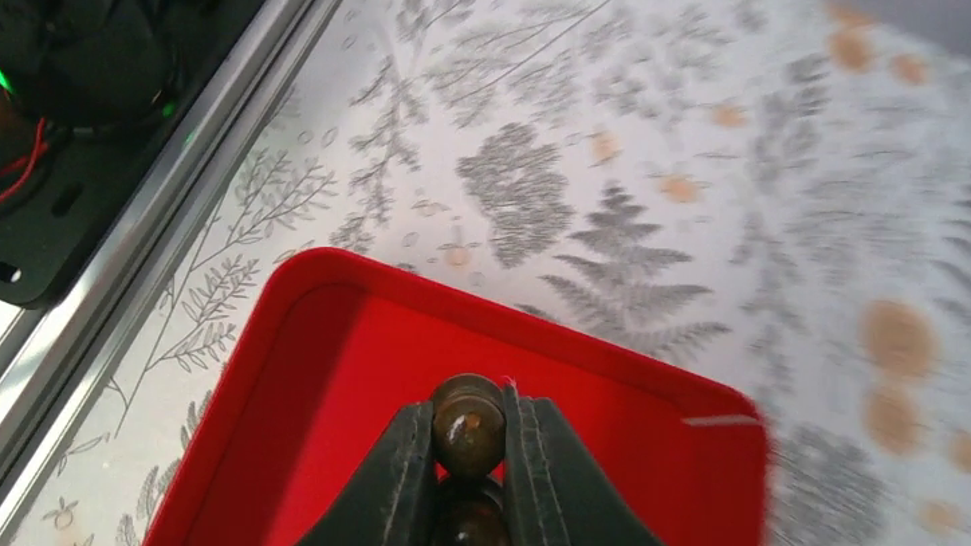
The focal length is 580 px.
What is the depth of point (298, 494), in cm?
21.8
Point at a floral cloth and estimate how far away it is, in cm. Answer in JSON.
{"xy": [597, 128], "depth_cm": 30.0}
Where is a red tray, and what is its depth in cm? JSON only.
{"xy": [360, 333], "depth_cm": 24.3}
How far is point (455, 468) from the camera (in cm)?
8.4
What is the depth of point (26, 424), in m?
0.214
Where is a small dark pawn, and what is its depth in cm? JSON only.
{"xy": [467, 396], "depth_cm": 8.8}
